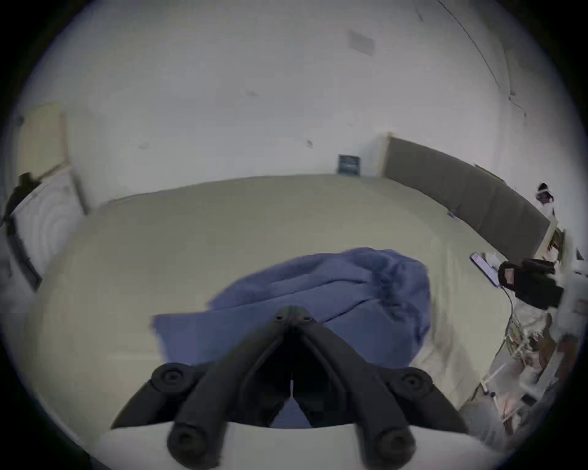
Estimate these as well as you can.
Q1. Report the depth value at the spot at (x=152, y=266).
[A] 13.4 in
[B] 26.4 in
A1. A

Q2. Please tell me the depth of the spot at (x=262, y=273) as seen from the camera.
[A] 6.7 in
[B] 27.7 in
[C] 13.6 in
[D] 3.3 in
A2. C

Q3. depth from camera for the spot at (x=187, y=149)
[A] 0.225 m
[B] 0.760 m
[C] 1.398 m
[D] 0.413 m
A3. B

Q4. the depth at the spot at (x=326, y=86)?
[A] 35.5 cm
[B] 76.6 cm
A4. B

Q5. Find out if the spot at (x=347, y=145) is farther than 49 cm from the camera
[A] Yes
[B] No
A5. A

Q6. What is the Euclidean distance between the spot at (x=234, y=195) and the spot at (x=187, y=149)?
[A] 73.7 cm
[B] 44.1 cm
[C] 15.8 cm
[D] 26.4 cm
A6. B

